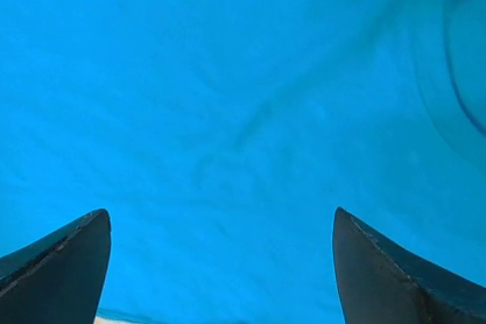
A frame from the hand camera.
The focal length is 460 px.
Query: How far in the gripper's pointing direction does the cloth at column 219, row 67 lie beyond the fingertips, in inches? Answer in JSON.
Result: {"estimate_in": 6.0}
